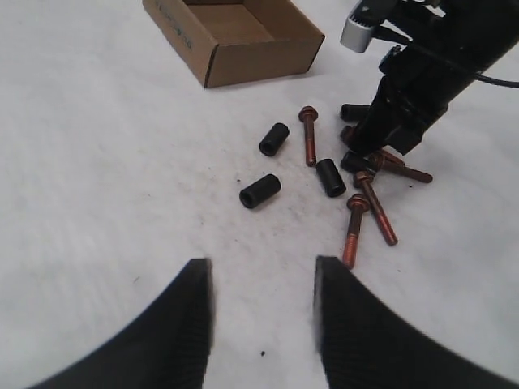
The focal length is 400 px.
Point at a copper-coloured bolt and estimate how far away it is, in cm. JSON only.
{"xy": [362, 180], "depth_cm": 38.1}
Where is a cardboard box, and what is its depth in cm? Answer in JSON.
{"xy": [244, 50], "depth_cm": 39.9}
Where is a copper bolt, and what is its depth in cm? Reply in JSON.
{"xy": [358, 203], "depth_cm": 35.7}
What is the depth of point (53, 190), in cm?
28.3
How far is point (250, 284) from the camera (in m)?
0.284
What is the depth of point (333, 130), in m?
0.435
